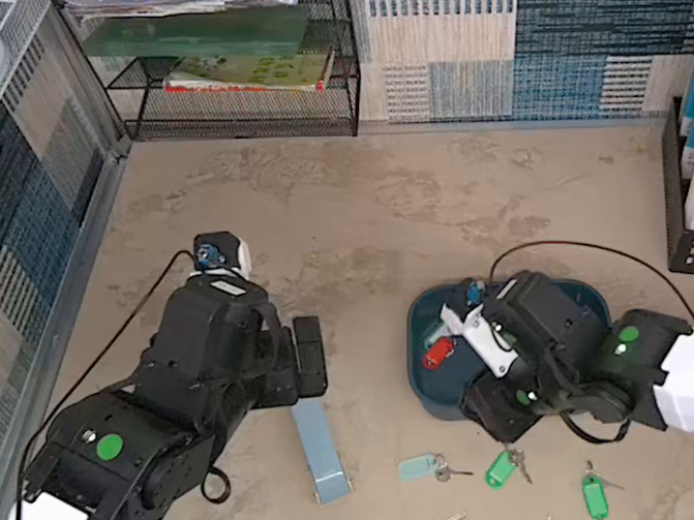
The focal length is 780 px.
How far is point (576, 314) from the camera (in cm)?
64.4
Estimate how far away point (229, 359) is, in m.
0.530
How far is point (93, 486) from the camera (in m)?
0.454
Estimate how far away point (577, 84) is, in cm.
121.7
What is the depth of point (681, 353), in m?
0.579
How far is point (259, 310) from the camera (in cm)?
53.7
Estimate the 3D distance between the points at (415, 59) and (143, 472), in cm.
81.9
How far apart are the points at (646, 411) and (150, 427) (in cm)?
34.1
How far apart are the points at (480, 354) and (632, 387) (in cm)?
18.9
